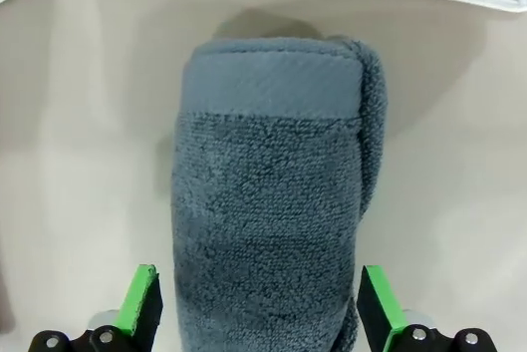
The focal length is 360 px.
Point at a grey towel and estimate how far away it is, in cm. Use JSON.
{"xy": [280, 133], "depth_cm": 11.4}
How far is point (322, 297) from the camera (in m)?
0.130
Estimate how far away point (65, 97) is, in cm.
17.6
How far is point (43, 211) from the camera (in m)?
0.191
